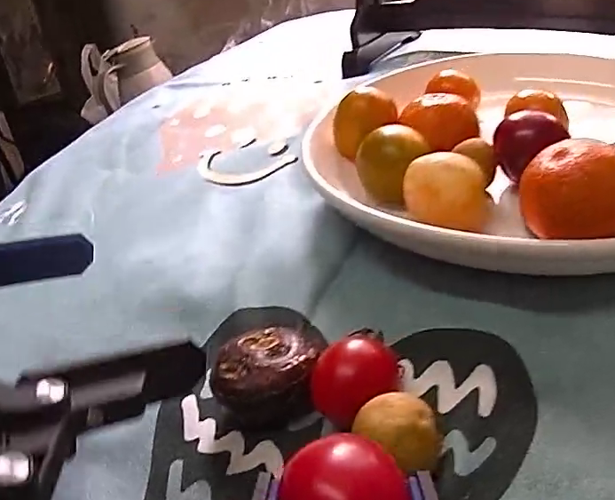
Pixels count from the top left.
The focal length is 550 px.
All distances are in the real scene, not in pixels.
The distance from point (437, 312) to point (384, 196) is 3 inches.
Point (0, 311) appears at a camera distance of 12 inches.
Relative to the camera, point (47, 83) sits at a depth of 61 inches.
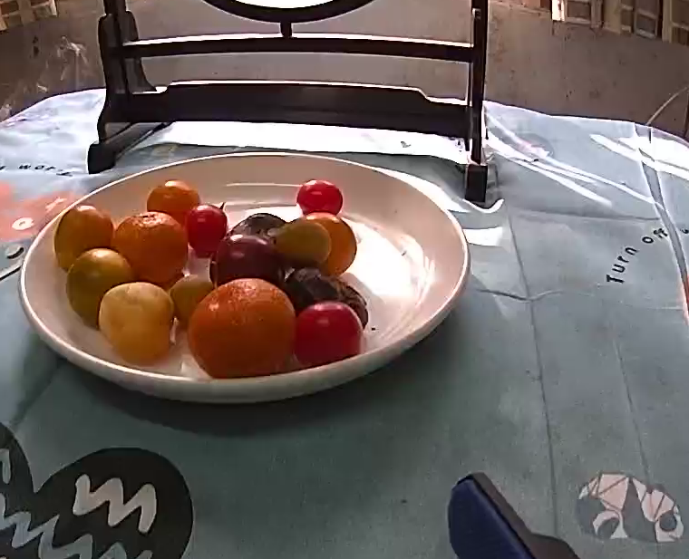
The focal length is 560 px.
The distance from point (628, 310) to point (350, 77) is 36 inches.
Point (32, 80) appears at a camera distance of 44 inches.
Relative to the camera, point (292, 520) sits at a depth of 8 inches.
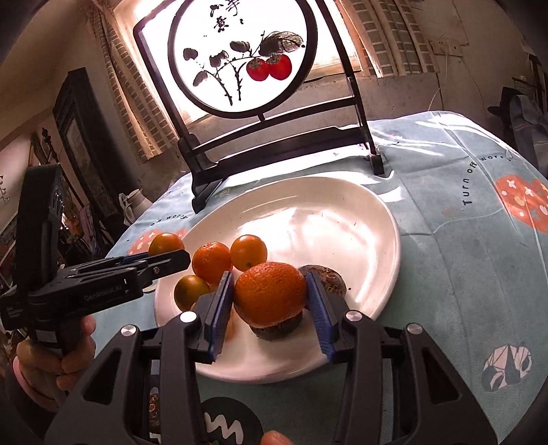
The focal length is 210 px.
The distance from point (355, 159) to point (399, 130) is 6 inches.
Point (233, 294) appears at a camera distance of 4 inches.
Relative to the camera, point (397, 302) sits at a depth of 5 inches.
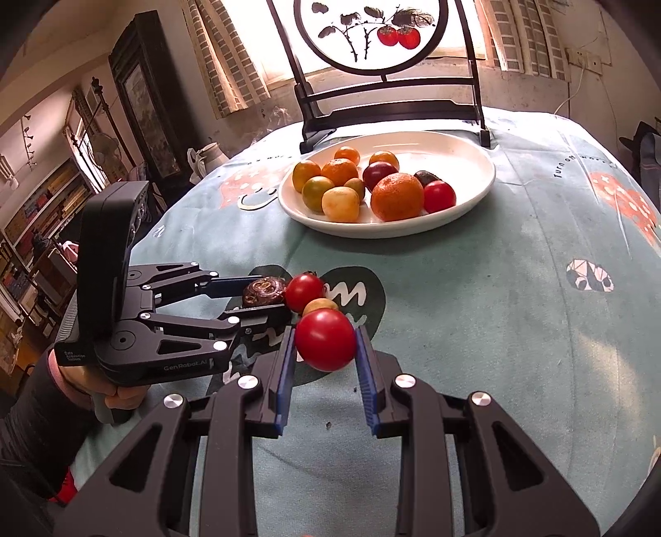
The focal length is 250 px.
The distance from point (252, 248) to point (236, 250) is 1 inch.
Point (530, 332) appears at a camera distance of 5 inches.
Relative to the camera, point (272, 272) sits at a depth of 9 inches.
